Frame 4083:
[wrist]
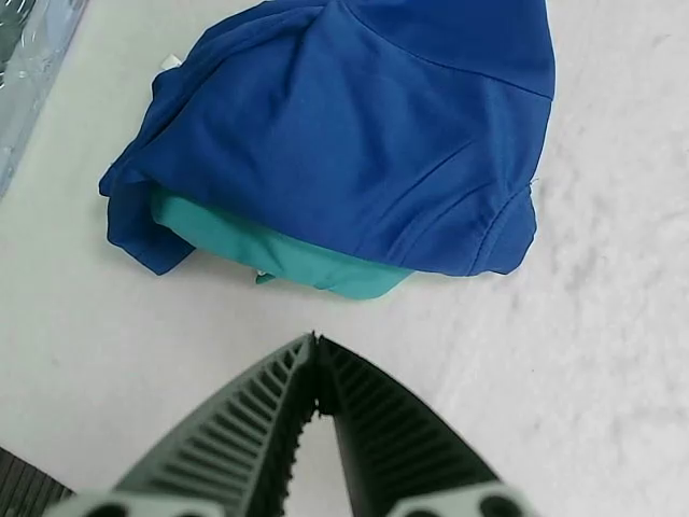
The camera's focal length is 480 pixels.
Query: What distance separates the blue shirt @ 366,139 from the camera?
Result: approx. 260 mm
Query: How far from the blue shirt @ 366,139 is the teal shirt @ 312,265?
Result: approx. 76 mm
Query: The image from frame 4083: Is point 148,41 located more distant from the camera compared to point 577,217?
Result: yes
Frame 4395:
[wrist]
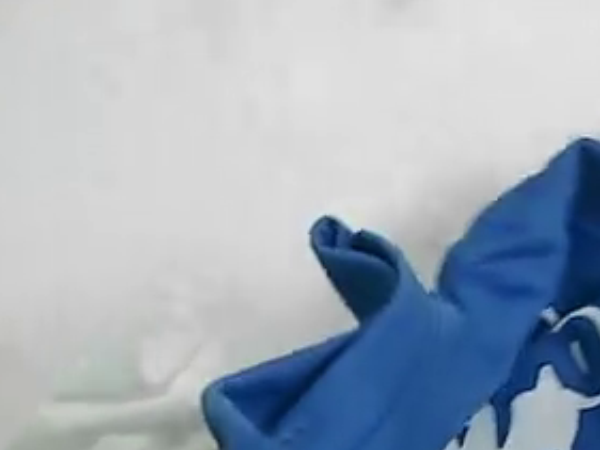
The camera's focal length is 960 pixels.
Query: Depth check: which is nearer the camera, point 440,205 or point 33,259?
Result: point 440,205
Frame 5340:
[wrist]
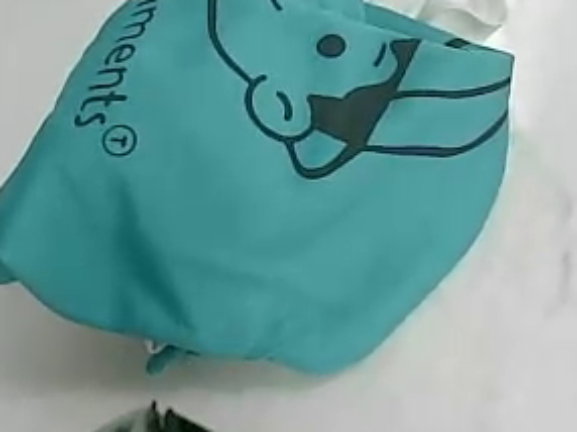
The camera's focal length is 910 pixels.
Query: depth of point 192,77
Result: approx. 323 mm
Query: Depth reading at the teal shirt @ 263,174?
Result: approx. 312 mm
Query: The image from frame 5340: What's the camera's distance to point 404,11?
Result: approx. 361 mm
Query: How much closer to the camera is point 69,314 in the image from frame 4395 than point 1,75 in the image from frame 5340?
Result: 93 mm
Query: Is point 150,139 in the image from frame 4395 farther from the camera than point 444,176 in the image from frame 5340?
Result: yes
